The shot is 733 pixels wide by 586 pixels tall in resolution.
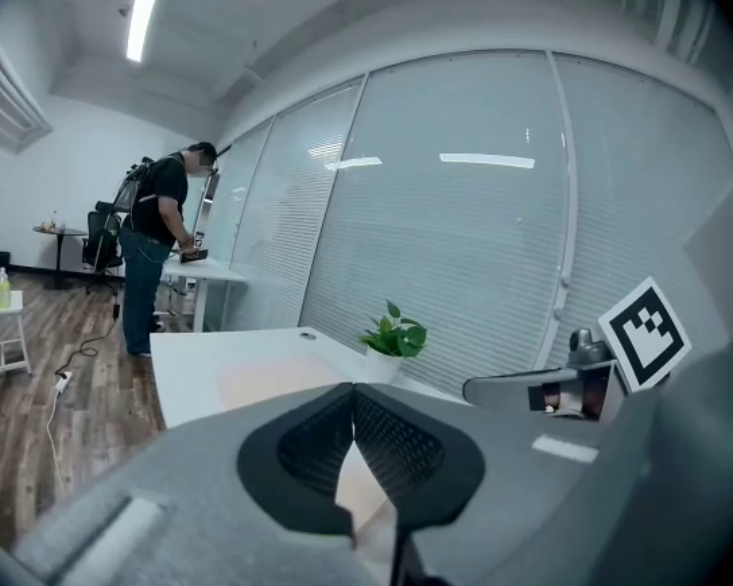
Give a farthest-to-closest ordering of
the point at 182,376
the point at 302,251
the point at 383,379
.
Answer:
the point at 302,251
the point at 383,379
the point at 182,376

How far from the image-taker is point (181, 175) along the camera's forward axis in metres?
0.937

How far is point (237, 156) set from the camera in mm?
1911

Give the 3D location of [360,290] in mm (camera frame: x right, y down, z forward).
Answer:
(-27, -12, 925)

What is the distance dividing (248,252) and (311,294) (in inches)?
33.28

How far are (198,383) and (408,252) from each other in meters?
0.796

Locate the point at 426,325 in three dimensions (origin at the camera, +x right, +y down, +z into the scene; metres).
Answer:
(0.231, 0.125, 0.770)

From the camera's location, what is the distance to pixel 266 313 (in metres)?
1.290

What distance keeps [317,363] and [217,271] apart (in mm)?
1376

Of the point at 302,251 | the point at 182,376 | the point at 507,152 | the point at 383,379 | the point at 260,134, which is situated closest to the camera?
the point at 182,376

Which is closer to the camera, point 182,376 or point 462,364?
point 182,376

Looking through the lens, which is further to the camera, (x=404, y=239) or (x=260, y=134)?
(x=260, y=134)

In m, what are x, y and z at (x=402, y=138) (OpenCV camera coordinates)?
(0.188, -0.766, 0.856)

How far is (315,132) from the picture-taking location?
1183 millimetres

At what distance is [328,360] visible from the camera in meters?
0.604

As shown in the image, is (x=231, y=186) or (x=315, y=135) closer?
(x=315, y=135)

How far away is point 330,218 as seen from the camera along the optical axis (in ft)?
3.417

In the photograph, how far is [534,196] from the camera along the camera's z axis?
1.930ft

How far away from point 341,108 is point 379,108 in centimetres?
34.1

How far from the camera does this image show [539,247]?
0.584 metres

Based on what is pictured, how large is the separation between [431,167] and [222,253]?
2009 mm

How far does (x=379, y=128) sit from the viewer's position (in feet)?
3.028

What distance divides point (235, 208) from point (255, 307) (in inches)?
45.22
